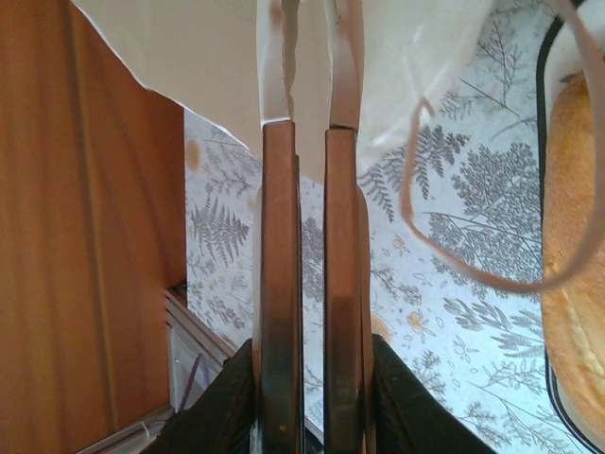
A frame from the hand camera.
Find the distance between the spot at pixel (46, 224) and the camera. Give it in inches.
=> Roughly 21 inches from the viewpoint.
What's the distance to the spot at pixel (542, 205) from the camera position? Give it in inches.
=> 9 inches, roughly.
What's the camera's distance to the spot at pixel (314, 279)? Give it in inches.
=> Somewhere near 15 inches.
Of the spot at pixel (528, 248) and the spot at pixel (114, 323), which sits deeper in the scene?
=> Looks like the spot at pixel (114, 323).
